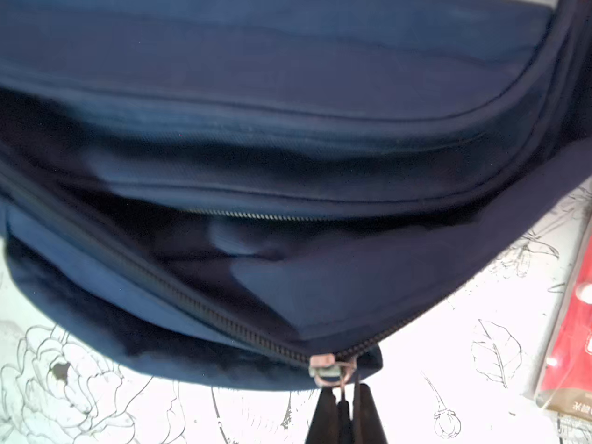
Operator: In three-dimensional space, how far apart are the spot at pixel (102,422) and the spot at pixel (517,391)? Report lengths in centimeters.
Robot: Around 30.2 cm.
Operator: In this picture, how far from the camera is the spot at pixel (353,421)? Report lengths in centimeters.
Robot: It's about 7.8 cm away.
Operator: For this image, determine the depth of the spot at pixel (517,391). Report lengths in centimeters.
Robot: Roughly 19.8 cm.
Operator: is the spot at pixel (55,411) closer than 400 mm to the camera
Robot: yes
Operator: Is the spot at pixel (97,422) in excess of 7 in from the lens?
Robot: yes
